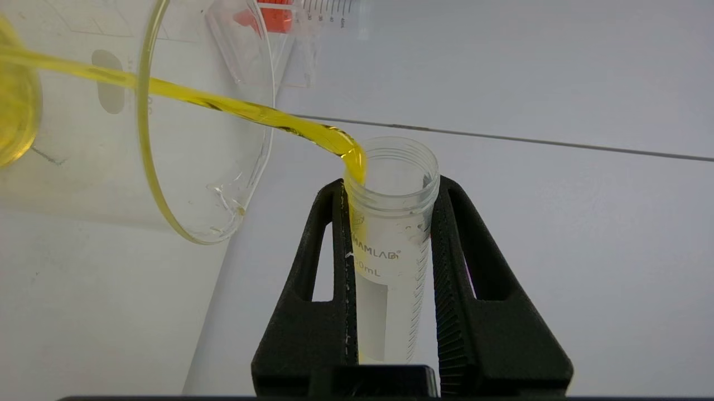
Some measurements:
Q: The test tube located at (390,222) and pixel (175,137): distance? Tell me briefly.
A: Close to 18.8 centimetres.
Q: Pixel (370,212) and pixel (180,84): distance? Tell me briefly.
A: Close to 18.9 centimetres.
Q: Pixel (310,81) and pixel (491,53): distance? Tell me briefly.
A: Close to 24.5 centimetres.
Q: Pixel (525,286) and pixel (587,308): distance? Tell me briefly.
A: Close to 6.0 centimetres.
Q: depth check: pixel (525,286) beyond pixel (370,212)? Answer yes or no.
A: yes
